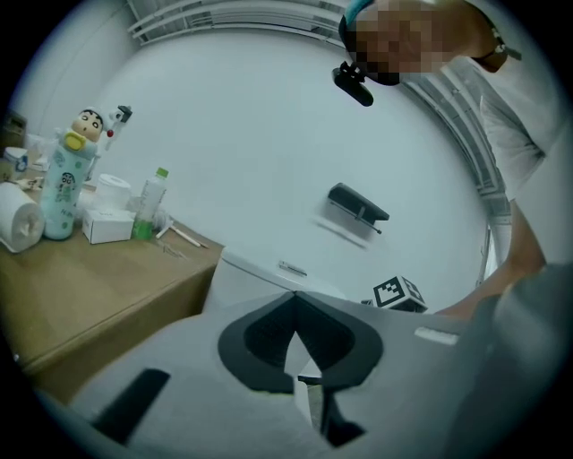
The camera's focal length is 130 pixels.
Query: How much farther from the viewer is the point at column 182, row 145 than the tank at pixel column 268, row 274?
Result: Roughly 20.7 cm.
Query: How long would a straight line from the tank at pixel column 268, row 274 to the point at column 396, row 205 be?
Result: Roughly 77.2 cm.
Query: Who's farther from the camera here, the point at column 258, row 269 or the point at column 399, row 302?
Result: The point at column 258, row 269.
